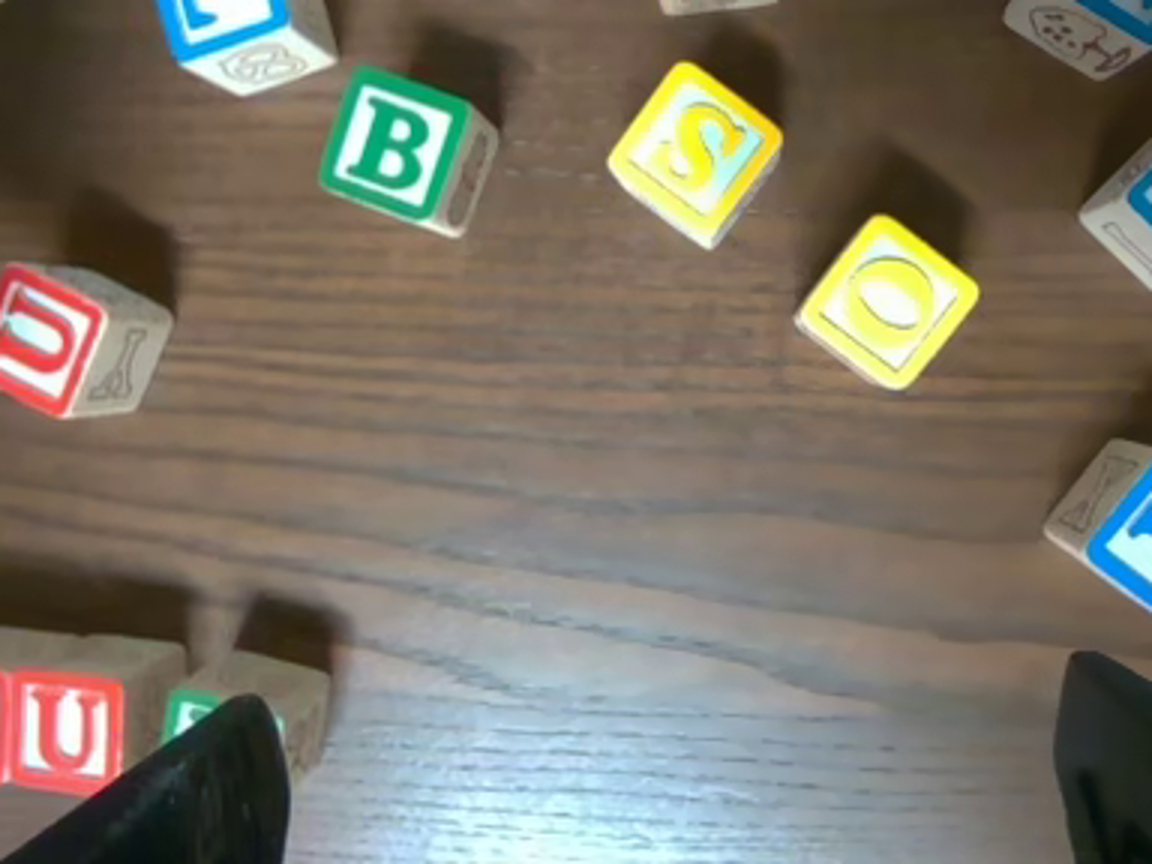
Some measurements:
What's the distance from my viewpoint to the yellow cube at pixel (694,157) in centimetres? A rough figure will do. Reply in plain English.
Measured from the camera, the yellow cube at pixel (694,157) is 22cm away.
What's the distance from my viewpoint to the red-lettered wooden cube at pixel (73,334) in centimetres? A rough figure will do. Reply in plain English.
Measured from the camera, the red-lettered wooden cube at pixel (73,334) is 24cm away.
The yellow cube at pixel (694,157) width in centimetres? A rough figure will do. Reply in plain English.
The yellow cube at pixel (694,157) is approximately 3cm in width.
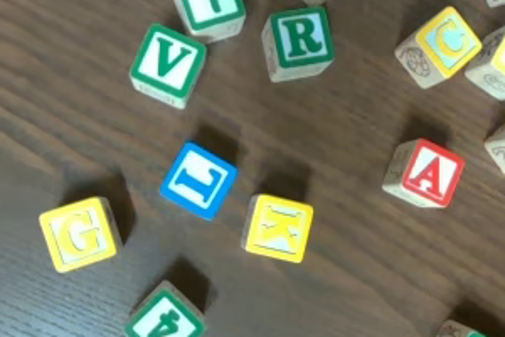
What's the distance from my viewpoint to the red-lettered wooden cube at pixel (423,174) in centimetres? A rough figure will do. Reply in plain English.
Measured from the camera, the red-lettered wooden cube at pixel (423,174) is 29cm away.
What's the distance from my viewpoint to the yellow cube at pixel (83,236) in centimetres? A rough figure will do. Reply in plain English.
Measured from the camera, the yellow cube at pixel (83,236) is 26cm away.
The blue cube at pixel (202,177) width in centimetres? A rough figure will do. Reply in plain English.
The blue cube at pixel (202,177) is approximately 3cm in width.
